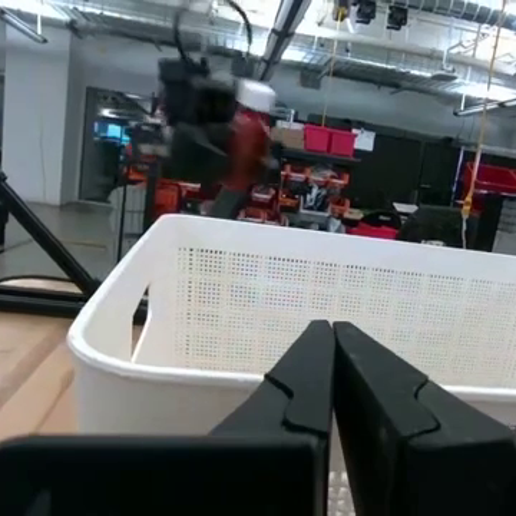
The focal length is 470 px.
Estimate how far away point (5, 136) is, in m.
4.826
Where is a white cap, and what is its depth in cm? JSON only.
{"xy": [257, 95], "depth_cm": 52.7}
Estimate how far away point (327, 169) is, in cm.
224.9
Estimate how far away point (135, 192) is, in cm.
254.9
